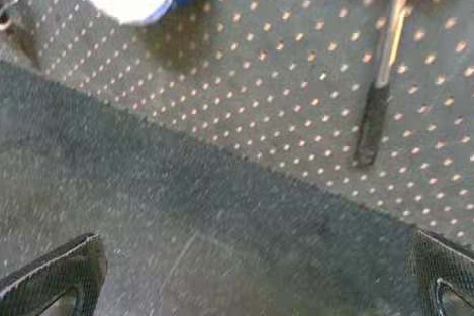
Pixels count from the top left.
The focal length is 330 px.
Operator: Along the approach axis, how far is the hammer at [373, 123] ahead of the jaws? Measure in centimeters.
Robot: About 14.4 cm
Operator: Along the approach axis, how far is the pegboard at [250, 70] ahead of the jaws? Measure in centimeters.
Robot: About 16.9 cm
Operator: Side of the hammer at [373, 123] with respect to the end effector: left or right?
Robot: Right
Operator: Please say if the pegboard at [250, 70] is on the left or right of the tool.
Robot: Left
